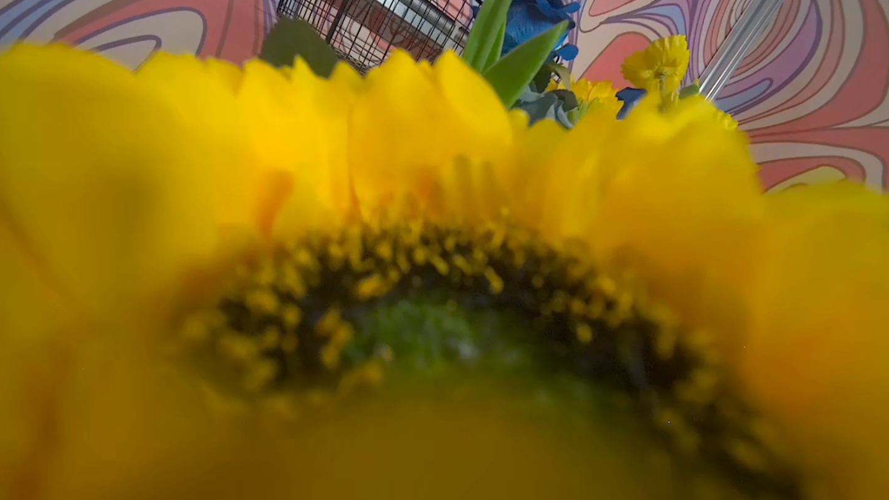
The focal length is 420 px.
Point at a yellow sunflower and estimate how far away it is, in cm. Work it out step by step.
Location: (656, 67)
Opposite edges: (639, 51), (686, 73)
Apparent size = sqrt((686 - 639)**2 + (73 - 51)**2) = 52 px
True size ~ 5.4 cm
Distance from the camera = focal length * true size / apparent size = 420 * 5.4 / 52 = 43.6 cm
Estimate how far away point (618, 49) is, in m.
0.689
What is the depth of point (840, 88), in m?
0.662
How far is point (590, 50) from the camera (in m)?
0.664
